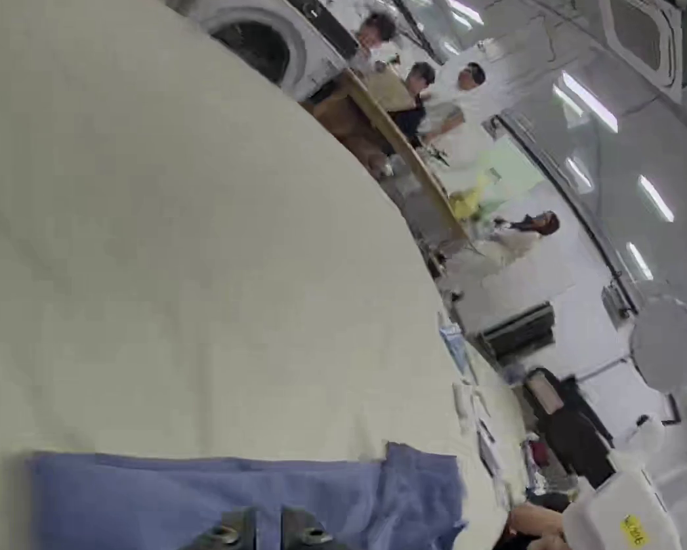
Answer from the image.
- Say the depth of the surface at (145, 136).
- I'd estimate 30.8 centimeters.
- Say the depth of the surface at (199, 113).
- I'd estimate 43.7 centimeters.
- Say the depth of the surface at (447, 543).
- I'd estimate 31.1 centimeters.
